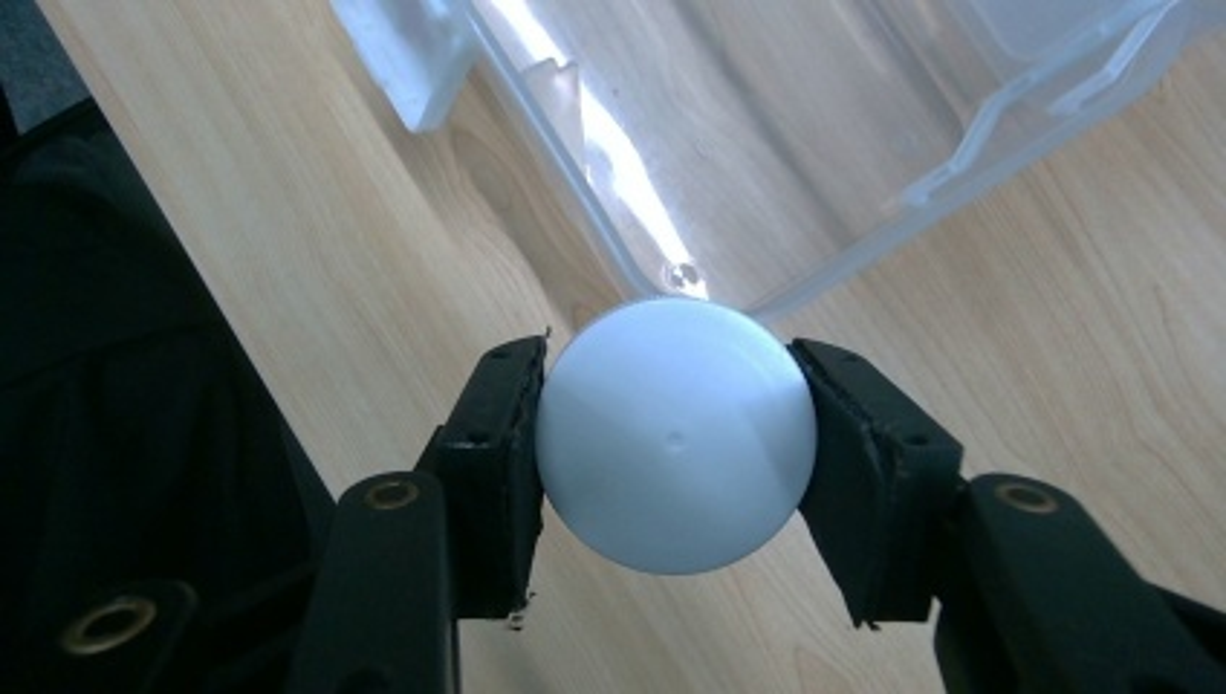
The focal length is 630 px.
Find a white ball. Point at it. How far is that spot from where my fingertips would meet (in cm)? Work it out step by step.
Where the fingertips would meet: at (661, 383), depth: about 11.2 cm
White ball: at (675, 417), depth: about 8.4 cm
Forward = object depth - fingertip depth = 8.4 - 11.2 = -2.8 cm
Right of the fingertips: about 0.0 cm
Down from the fingertips: about 0.3 cm
Total distance = sqrt(forward^2 + right^2 + down^2) = sqrt((-2.8)^2 + 0.0^2 + 0.3^2) = 2.8 cm
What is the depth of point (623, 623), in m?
0.265
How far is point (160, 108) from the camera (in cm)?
28.5
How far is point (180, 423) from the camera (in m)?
0.314
